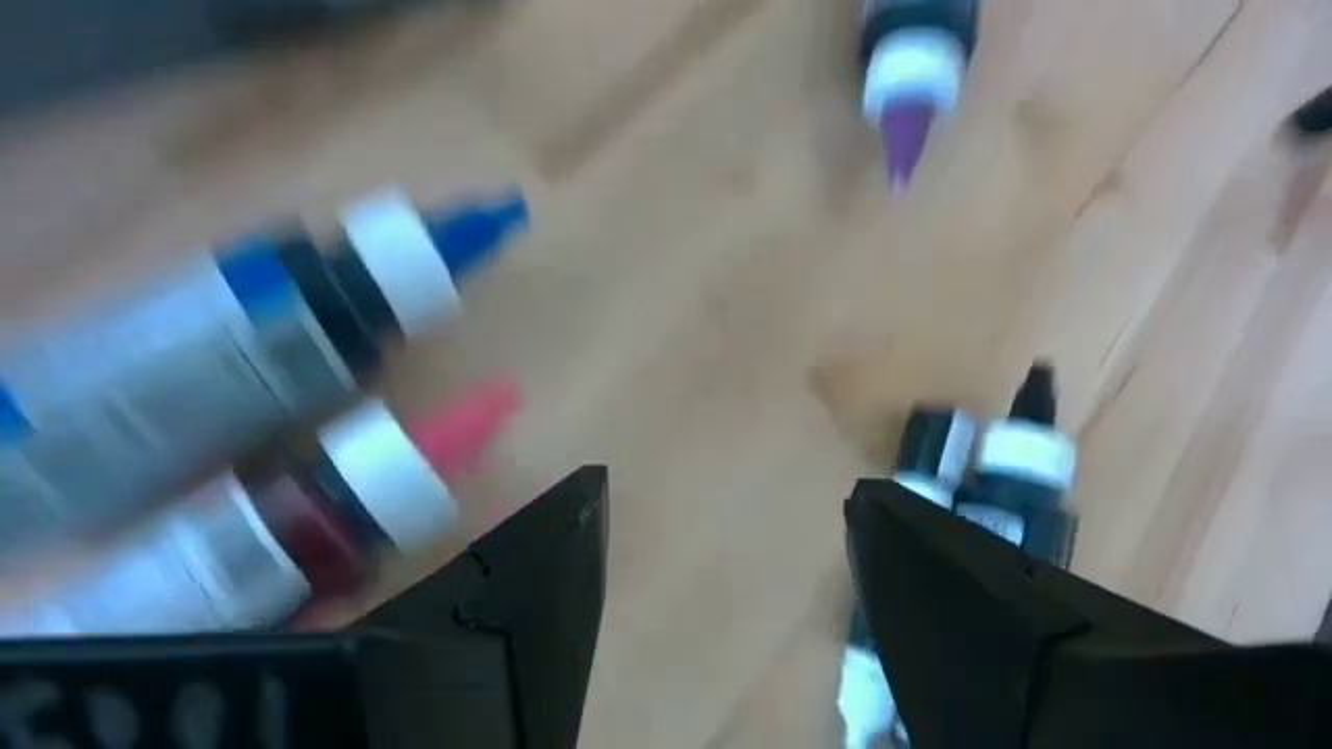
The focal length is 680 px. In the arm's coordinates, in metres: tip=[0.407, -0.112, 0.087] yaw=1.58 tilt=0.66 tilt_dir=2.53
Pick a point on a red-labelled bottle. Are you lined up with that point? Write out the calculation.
Red-labelled bottle: pixel (275, 541)
Going straight down, the gripper lands at: (599, 498)
Offset right in the picture: about -0.070 m
Offset up in the picture: about -0.008 m
Picture right, in the arm's axes = (cos(yaw), sin(yaw)) = (cos(1.58), sin(1.58)) = (-0.009, 1.000)
Picture up, in the arm's axes = (-sin(yaw), cos(yaw)) = (-1.000, -0.009)
Move = offset right * picture right + offset up * picture up = -0.070 * (-0.009, 1.000) + (-0.008) * (-1.000, -0.009) = (0.009, -0.070) m
Target = tip + move = (0.407, -0.112) + (0.009, -0.070) = (0.416, -0.182) m
Distance to move = sqrt(0.009^2 + (-0.070)^2) = 0.071 m
Lined up (within 0.02 m)? 0.071 >= 0.02, so no
